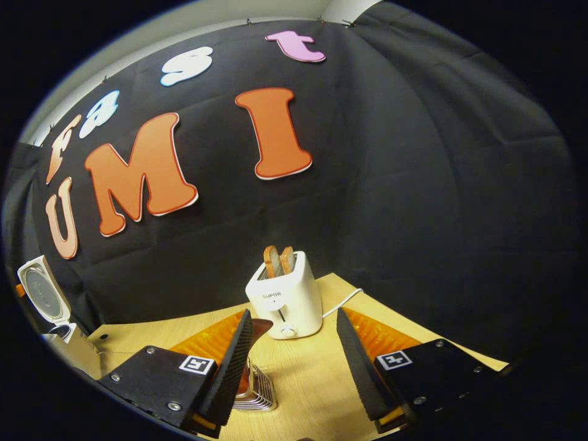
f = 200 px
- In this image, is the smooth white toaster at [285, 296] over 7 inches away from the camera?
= Yes.
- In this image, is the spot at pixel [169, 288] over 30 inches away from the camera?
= No.
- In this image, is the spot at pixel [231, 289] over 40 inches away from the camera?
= No.
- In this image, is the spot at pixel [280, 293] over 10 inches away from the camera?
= Yes.
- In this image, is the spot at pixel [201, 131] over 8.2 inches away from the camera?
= Yes.
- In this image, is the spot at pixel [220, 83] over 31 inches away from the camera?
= No.
